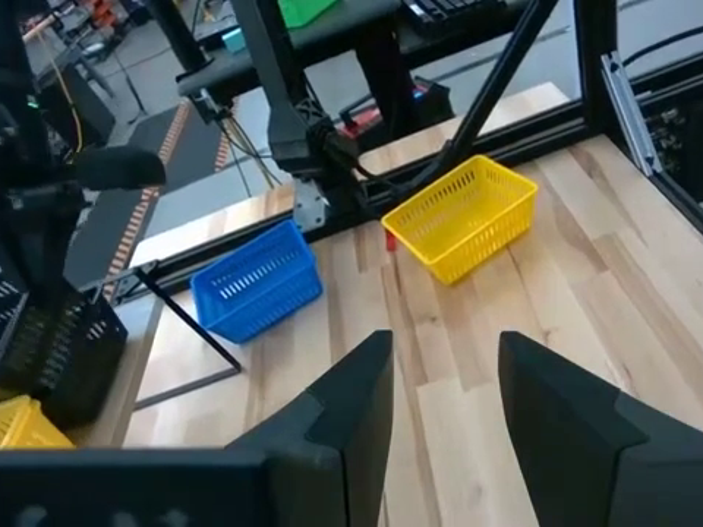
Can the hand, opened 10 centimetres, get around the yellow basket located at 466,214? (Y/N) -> N
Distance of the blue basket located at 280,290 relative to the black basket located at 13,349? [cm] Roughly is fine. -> Approx. 28 centimetres
